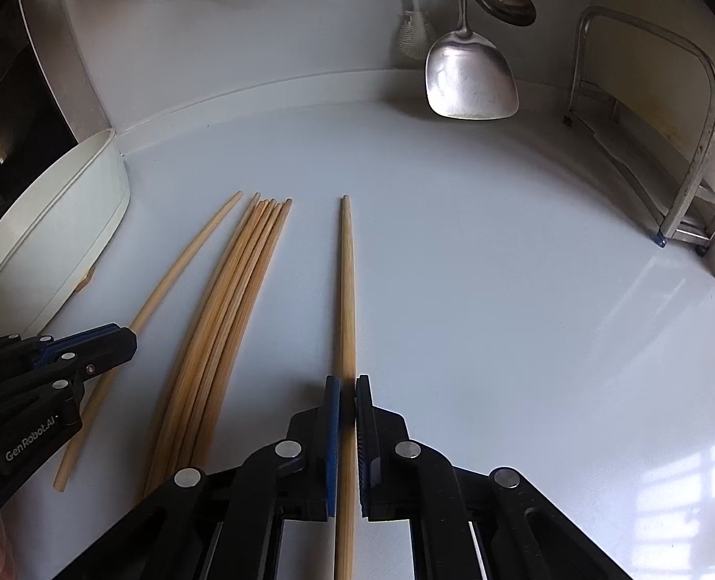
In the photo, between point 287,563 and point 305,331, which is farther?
point 305,331

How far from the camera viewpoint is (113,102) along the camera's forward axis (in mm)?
328

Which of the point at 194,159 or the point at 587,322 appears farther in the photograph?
the point at 194,159

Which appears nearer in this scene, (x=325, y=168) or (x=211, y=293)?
(x=211, y=293)

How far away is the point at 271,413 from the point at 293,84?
0.375m

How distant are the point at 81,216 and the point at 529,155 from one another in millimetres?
383

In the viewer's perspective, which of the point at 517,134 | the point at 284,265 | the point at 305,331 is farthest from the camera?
the point at 517,134

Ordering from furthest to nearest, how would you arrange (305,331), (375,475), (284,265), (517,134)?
1. (517,134)
2. (284,265)
3. (305,331)
4. (375,475)

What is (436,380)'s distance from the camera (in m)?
0.131

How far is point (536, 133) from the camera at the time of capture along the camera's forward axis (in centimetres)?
27.1

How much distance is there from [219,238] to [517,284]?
0.625 feet

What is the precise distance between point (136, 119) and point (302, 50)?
288 millimetres

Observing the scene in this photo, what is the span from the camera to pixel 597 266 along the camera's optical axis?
160mm

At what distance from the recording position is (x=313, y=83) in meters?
0.331

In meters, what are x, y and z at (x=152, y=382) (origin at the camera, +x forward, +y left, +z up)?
(0.142, 0.111, -0.048)

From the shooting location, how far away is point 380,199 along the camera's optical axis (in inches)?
8.31

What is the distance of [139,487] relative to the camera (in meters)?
0.105

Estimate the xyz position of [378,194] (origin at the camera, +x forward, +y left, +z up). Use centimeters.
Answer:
(21.4, -1.5, 6.6)

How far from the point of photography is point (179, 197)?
25.5 cm

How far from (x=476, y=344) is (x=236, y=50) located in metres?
0.421

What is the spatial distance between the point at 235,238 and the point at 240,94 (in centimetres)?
27.7

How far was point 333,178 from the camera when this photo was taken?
233mm

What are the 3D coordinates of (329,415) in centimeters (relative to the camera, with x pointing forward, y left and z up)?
(9.0, 0.8, -3.8)
